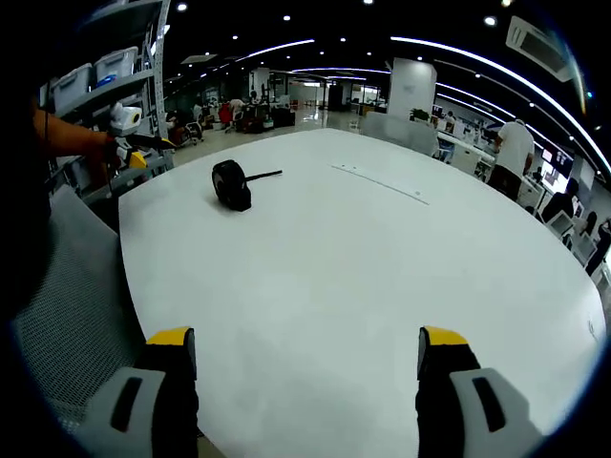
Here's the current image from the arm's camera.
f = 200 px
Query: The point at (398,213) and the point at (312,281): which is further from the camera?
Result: the point at (398,213)
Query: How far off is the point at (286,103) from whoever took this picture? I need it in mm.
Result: 4636 mm
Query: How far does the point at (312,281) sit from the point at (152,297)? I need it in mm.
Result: 228 mm
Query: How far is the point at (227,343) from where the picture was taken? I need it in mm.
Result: 181 mm
